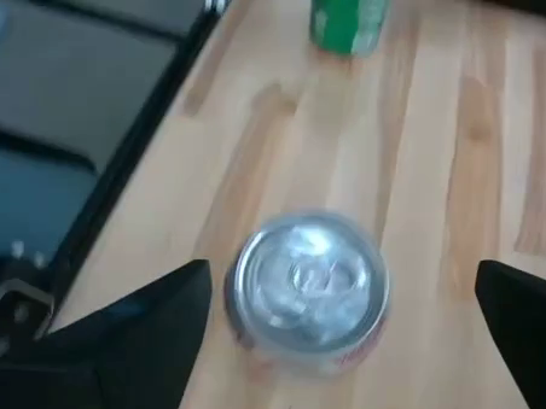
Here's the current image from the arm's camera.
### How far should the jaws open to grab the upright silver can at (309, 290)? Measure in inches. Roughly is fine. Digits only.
2

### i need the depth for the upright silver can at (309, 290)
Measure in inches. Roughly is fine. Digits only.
5

